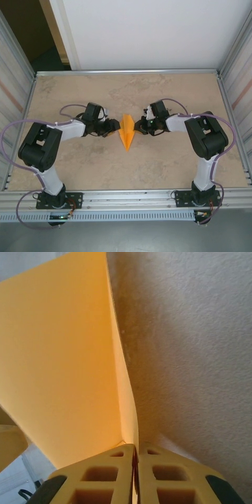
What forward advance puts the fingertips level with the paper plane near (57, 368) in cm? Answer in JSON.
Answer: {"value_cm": 3.6}
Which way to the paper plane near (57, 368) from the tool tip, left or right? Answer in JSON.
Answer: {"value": "left"}
